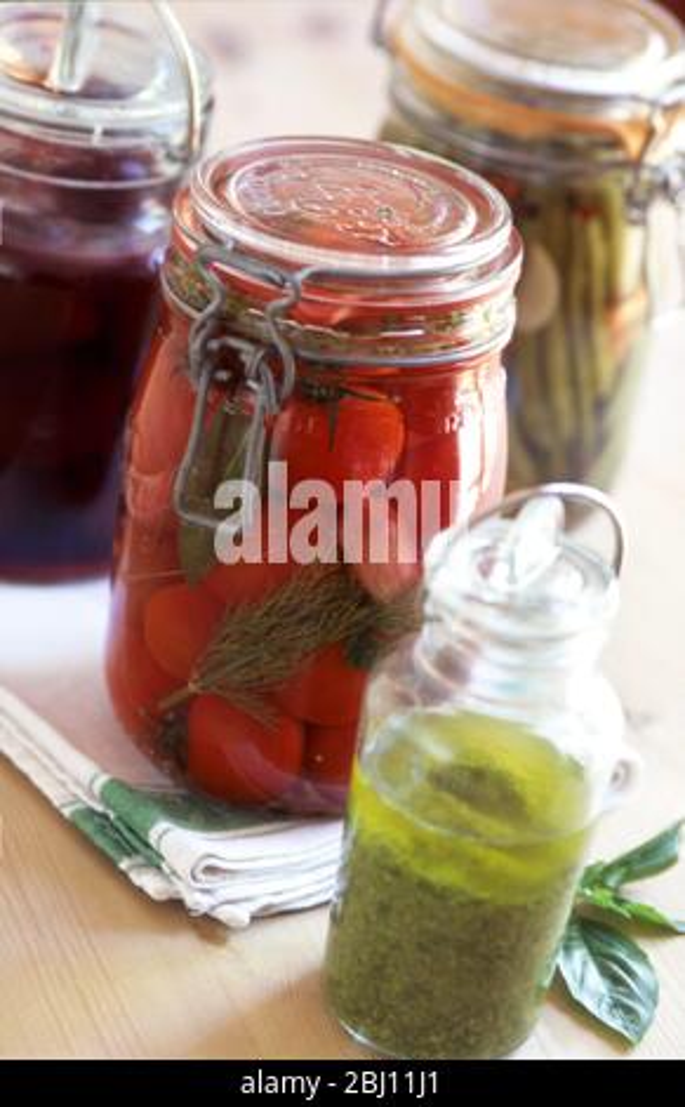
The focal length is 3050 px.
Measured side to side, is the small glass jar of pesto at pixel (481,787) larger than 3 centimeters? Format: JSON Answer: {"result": true}
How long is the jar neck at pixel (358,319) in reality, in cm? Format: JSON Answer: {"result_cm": 8.8}
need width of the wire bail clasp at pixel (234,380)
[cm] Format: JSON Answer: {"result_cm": 2.6}
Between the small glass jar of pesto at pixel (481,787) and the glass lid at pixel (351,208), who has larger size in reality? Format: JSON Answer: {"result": "small glass jar of pesto"}
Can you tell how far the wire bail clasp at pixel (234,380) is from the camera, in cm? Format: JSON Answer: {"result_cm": 80.1}
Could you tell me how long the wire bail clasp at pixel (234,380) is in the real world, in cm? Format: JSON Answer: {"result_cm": 7.1}
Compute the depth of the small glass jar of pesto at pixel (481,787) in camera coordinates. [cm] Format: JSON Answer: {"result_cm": 73.8}
